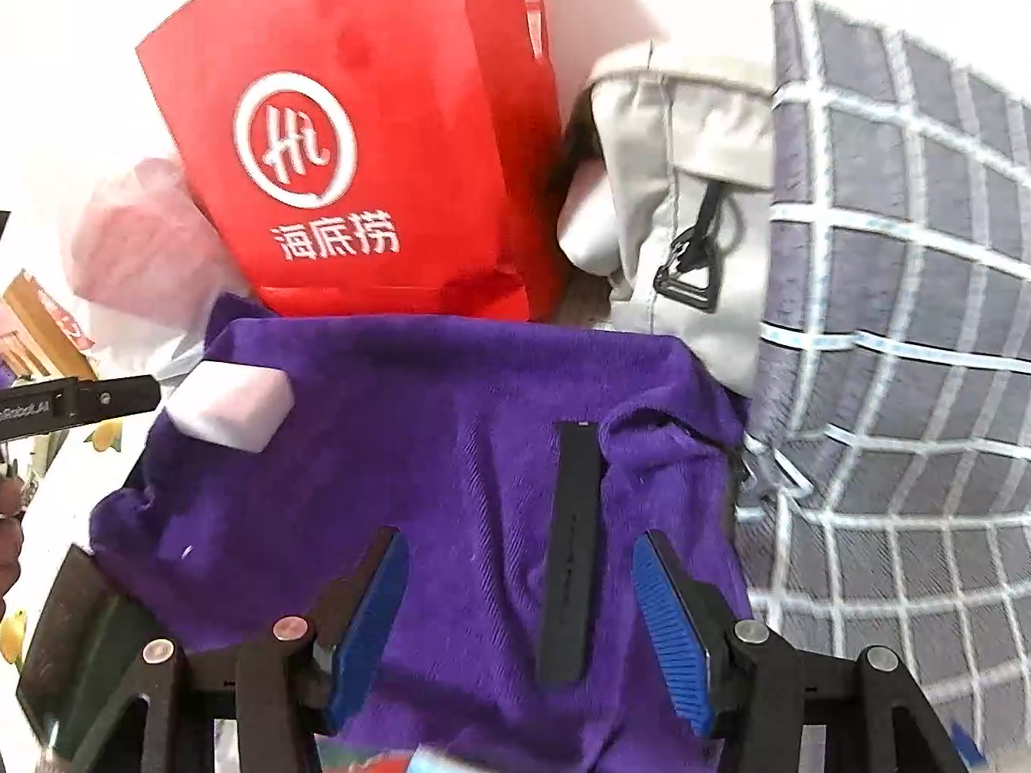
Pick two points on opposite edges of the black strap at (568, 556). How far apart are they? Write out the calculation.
Actual size ≈ 2.3 cm
Edges: (547, 555), (598, 559)
Apparent size = √((598 − 547)² + (559 − 555)²) = 51 px
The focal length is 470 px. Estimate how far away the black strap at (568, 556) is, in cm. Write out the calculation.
Depth = focal length × actual size / apparent size = 470 × 2.3 / 51 = 21.2 cm
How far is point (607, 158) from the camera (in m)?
0.198
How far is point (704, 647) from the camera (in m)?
0.069
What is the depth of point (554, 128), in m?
0.247
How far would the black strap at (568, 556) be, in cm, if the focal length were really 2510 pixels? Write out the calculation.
Depth = focal length × actual size / apparent size = 2510 × 2.3 / 51 = 113.2 cm
